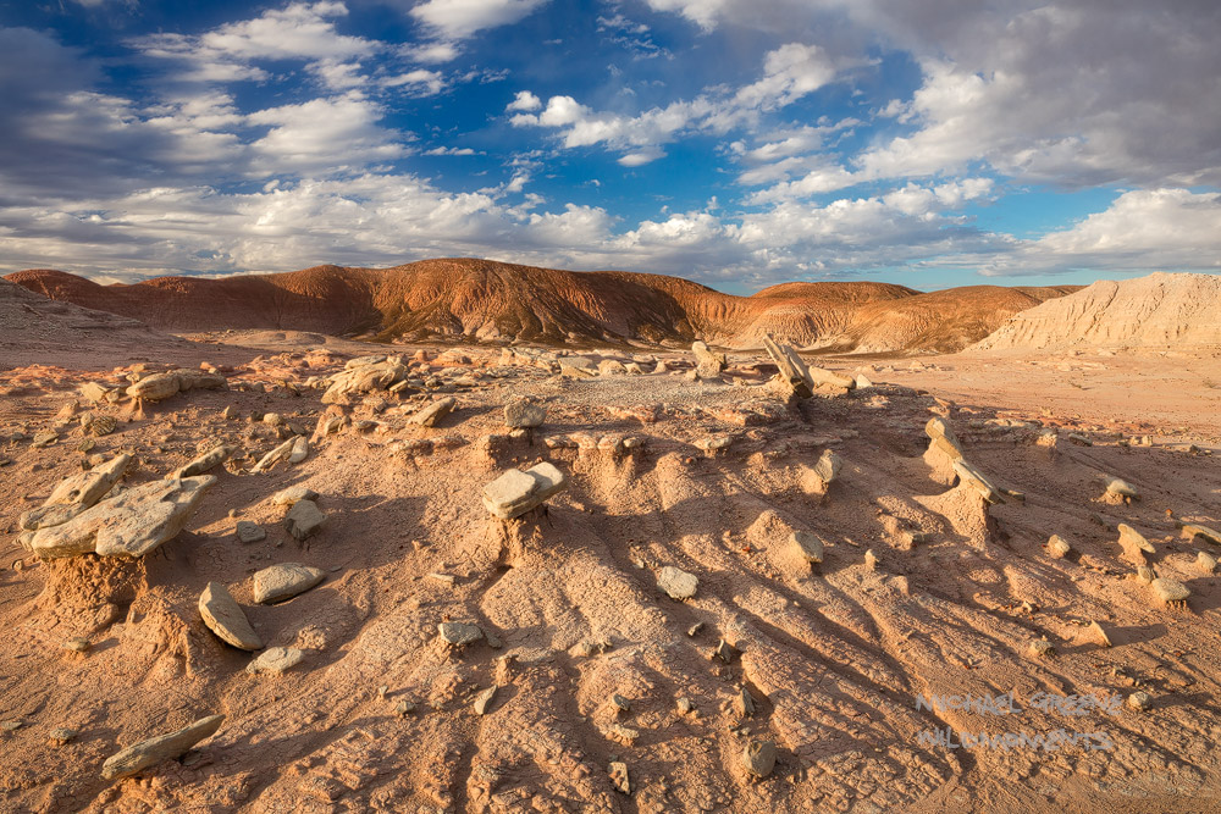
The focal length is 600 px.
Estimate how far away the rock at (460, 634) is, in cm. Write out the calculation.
Endpoints: (439, 631), (483, 636)
Actual size ≈ 34.8 cm
Size in the image = sqrt((483 - 439)^2 + (636 - 631)^2) = 44 px
Distance = focal length * actual size / size in the image = 600 * 34.8 / 44 = 474.5 cm
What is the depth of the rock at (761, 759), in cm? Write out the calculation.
Endpoints: (759, 740), (759, 777)
Actual size ≈ 23.7 cm
Size in the image = 777 - 740 = 37 px
Distance = focal length * actual size / size in the image = 600 * 23.7 / 37 = 384.3 cm
